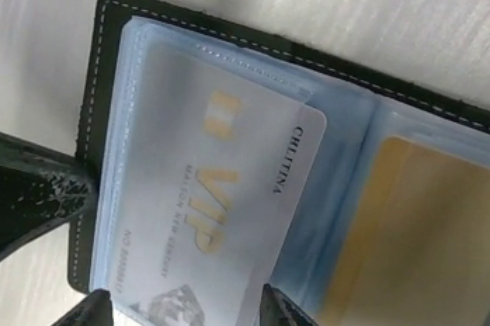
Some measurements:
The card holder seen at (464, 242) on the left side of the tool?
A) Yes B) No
B)
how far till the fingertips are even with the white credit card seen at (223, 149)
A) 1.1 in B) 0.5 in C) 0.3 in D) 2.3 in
A)
